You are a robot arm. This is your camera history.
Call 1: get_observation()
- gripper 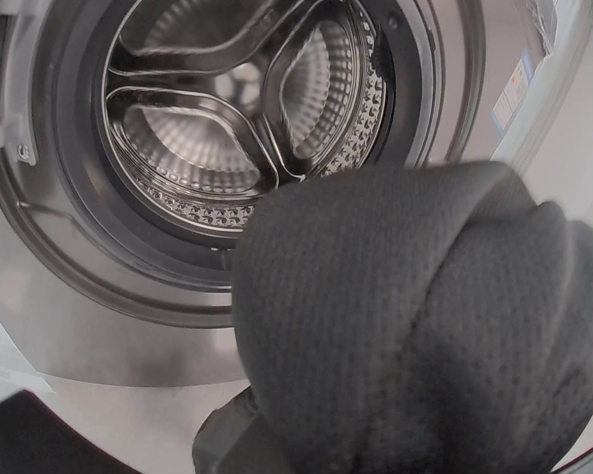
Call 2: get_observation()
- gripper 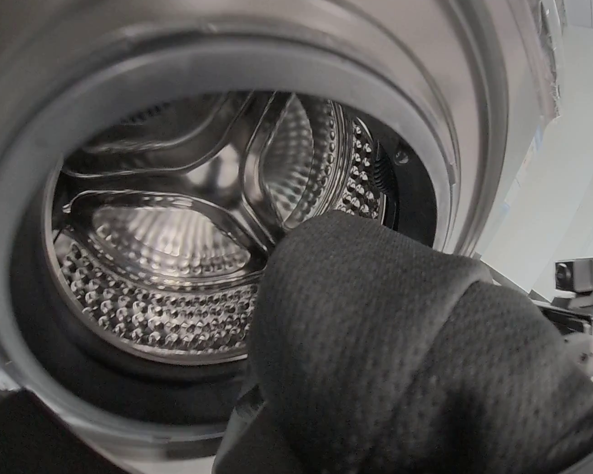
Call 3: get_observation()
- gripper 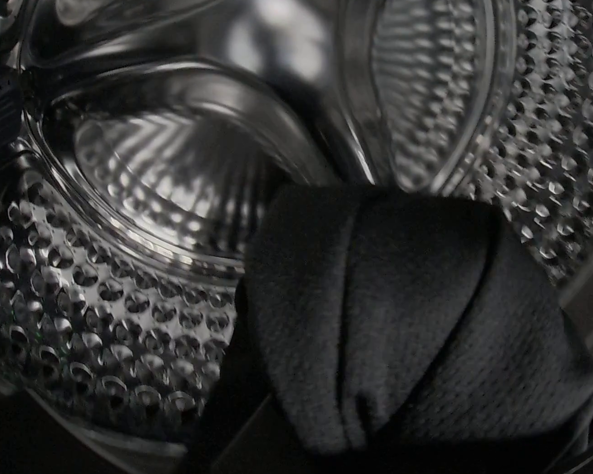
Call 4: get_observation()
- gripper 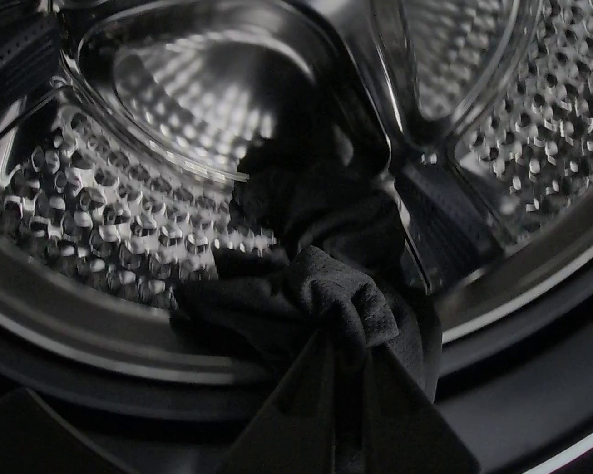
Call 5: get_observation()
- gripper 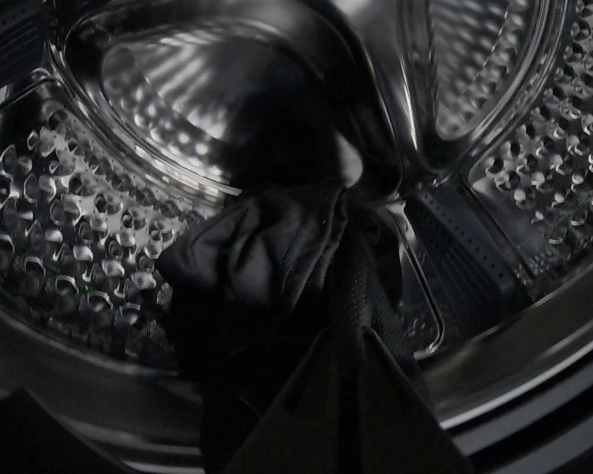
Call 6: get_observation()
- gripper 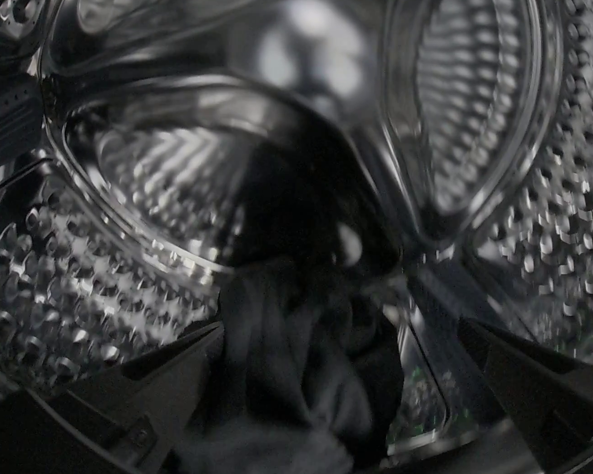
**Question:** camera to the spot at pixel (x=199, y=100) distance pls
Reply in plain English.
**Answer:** I'd say 147 millimeters.

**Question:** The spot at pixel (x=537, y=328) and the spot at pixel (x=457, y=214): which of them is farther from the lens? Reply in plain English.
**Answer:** Looks like the spot at pixel (x=457, y=214).

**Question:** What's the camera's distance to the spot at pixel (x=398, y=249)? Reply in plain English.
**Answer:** Maybe 235 millimeters.

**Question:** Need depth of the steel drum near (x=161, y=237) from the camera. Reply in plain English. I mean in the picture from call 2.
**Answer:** 375 millimeters.

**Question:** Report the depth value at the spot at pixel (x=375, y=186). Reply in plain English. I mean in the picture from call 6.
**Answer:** That's 184 millimeters.

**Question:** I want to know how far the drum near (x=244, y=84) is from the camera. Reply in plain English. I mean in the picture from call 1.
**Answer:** Around 356 millimeters.

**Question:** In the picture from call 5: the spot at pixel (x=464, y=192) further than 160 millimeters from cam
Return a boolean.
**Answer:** true

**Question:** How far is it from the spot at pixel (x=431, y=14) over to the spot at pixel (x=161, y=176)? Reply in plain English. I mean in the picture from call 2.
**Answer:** Somewhere around 366 millimeters.

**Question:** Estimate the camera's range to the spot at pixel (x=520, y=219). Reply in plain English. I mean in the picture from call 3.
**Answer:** It's about 164 millimeters away.

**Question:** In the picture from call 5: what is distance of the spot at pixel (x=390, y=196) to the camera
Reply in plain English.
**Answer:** The depth is 260 millimeters.

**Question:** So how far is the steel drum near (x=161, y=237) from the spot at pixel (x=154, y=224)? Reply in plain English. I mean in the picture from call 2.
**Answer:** About 25 millimeters apart.

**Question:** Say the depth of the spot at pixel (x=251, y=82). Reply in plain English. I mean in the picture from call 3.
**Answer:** Depth: 148 millimeters.

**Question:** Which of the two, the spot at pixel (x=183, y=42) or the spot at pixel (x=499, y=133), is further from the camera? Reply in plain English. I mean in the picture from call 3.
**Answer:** The spot at pixel (x=499, y=133) lies farther out.

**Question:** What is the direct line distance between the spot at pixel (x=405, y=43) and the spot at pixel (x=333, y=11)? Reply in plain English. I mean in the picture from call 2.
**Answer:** The distance is about 39 millimeters.

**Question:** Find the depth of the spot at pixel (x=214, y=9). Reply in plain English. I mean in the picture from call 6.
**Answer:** 103 millimeters from the camera.

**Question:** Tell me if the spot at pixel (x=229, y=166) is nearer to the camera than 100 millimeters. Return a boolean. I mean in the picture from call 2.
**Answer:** false

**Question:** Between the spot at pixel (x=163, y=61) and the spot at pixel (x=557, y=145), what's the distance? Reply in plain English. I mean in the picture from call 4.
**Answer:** Estimated: 387 millimeters.

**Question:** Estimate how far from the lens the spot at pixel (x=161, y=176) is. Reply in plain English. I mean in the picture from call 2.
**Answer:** The depth is 324 millimeters.

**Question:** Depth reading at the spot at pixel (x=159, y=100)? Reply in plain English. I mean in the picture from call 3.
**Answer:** The spot at pixel (x=159, y=100) sits about 152 millimeters away.

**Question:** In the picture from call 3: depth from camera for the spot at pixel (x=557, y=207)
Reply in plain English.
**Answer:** Its depth is about 127 millimeters.

